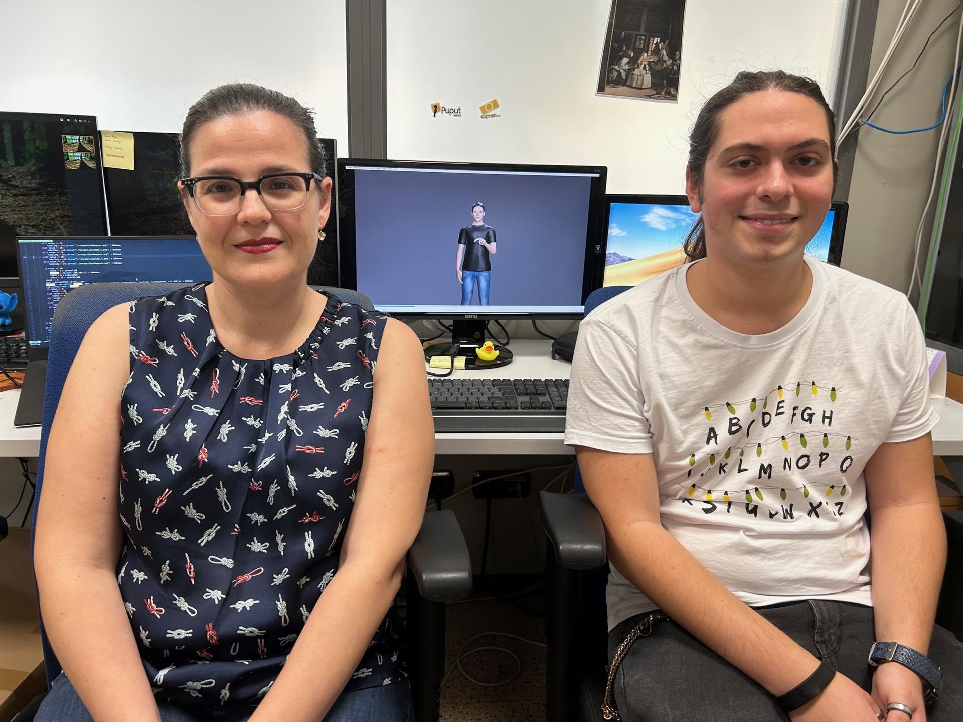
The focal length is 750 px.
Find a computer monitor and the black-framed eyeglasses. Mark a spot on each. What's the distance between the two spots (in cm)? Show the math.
Computer monitor: pixel (444, 234), depth ≈ 140.1 cm
Black-framed eyeglasses: pixel (236, 189), depth ≈ 87.7 cm
Offset in the image plane ≈ 22.2 cm
Depth offset = 140.1 - 87.7 = 52.4 cm
Total distance = √(offset in the image plane² + depth offset²) = √(22.2² + 52.4²) = 56.9 cm
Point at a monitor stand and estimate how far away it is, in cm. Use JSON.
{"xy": [469, 345], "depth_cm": 148.4}
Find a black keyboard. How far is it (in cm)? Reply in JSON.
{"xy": [499, 404], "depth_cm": 115.5}
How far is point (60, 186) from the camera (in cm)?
146.7
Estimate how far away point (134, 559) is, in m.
0.894
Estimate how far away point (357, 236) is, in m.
1.379
